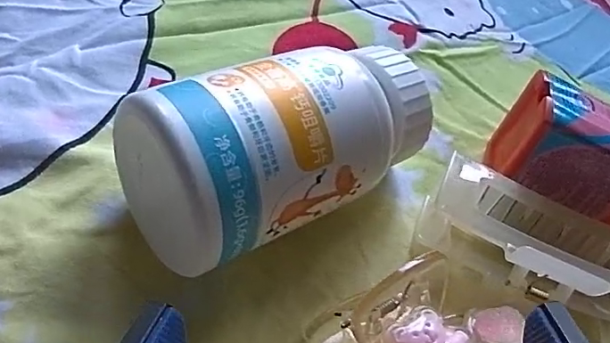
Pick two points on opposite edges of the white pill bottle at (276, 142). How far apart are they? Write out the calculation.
Physical span ≈ 4.7 cm
Edge pixels: (252, 61), (301, 225)
Span in the image = √((301 − 252)² + (225 − 61)²) = 171 px
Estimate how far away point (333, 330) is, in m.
0.158
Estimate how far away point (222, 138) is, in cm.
12.7
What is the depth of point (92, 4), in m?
0.208
